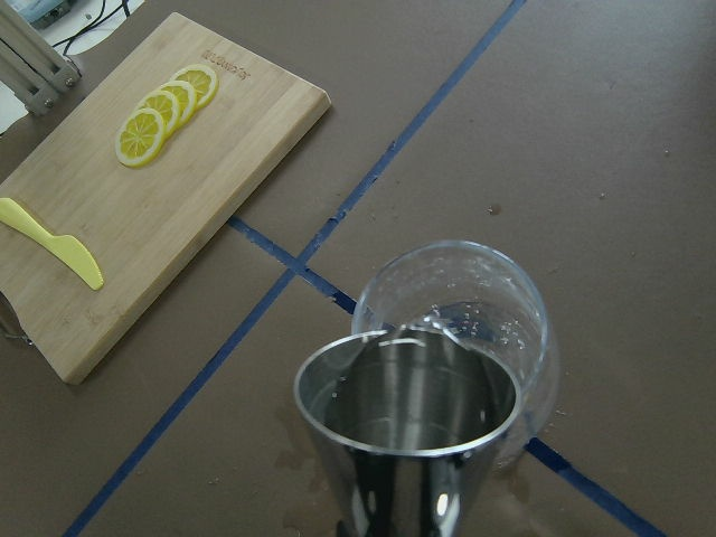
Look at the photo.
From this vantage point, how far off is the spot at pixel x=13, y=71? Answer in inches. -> 20.9 inches or so.
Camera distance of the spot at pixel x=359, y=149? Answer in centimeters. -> The spot at pixel x=359, y=149 sits about 45.2 centimeters away.
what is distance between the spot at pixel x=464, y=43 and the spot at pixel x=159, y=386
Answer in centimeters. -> Best guess: 39.5 centimeters.
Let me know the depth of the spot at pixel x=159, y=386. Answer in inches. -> About 16.2 inches.
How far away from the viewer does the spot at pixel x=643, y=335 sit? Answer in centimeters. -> It's roughly 33.6 centimeters from the lens.
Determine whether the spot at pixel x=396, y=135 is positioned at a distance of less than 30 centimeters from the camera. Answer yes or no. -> no
